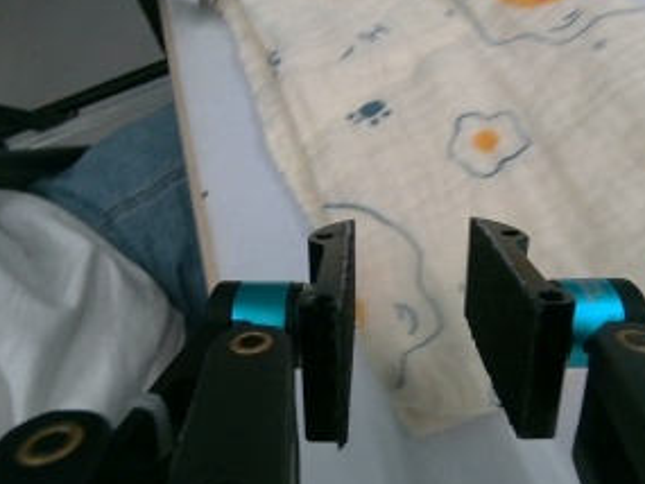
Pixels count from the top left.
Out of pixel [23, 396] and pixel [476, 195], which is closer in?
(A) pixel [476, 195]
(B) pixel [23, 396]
(A) pixel [476, 195]
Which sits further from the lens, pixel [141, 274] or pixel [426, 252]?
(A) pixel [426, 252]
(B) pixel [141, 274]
(B) pixel [141, 274]
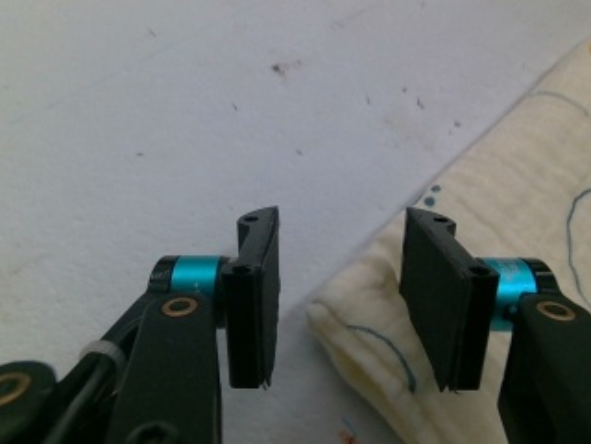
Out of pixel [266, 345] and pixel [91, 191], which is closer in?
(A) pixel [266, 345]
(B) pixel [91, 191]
(A) pixel [266, 345]
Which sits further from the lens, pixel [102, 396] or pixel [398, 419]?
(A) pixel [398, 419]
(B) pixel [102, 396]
(A) pixel [398, 419]
